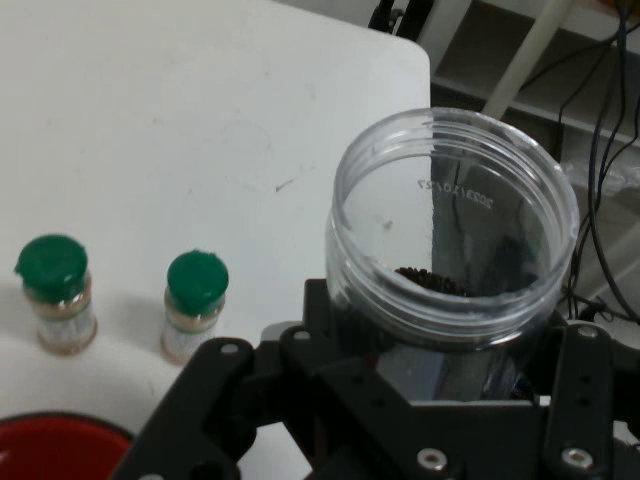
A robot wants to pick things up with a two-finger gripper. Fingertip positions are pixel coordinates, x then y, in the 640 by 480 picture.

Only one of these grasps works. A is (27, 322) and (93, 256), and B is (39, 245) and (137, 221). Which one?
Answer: A

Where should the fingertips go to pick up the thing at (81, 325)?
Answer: [[1, 298], [109, 274]]

